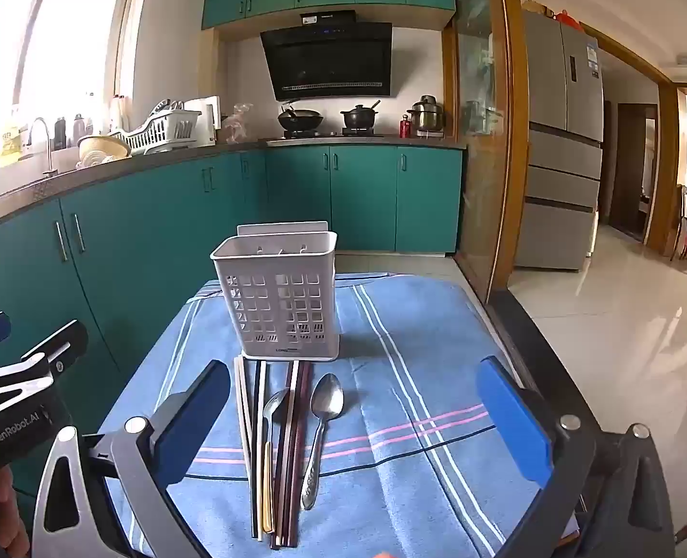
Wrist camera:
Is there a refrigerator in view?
Yes, there is.
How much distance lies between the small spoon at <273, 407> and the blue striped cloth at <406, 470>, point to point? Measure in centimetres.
My estimate is 14.9 centimeters.
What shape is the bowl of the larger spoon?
It is an oval.
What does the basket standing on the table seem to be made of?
Plastic
